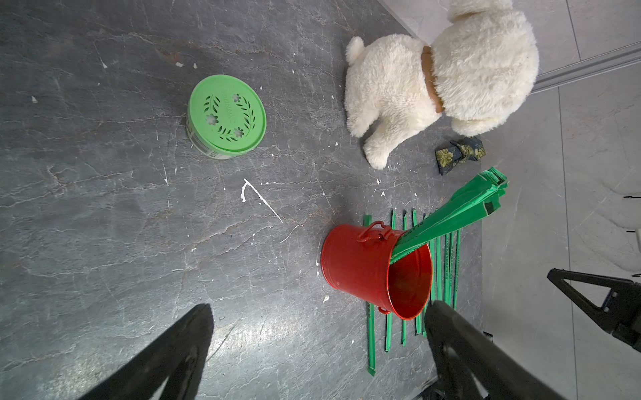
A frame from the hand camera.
Q1. Estimate the camera-relative 3D coordinates of the fluffy white toy dog. Units: inches. Axes: x right, y down, z forward.
A1. 6.9, -4.8, 10.1

Q2. Estimate the position of the small round green-lidded jar with respect to the gripper's fingertips: three numbers x, y, z in inches, camera axes x right, y down, z forward.
A2. -3.3, -4.7, 4.2

